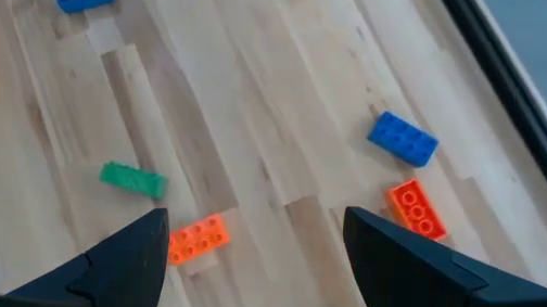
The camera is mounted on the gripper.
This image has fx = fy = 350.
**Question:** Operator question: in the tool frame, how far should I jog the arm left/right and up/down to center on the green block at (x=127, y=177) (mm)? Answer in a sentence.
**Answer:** Shift 117mm to the left and 91mm down.

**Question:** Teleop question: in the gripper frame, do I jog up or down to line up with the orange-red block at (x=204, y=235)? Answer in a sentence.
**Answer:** It's down.

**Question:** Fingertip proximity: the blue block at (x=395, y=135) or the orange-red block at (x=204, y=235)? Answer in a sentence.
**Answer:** The orange-red block is the closer one.

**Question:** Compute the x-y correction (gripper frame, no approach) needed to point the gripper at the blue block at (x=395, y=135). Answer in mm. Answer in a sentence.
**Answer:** Move the gripper 172mm to the right and 51mm down.

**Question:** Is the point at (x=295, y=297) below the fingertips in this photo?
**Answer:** Yes.

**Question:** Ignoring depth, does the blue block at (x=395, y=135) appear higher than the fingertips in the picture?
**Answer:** Yes.

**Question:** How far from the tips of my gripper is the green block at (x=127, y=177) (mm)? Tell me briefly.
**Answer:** Looks like 289mm.

